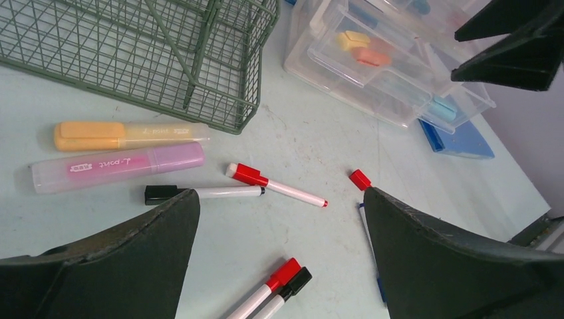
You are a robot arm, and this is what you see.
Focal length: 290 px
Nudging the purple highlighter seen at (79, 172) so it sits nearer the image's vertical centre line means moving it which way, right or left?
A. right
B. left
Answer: A
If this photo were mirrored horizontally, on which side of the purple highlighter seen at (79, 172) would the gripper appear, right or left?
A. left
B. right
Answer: A
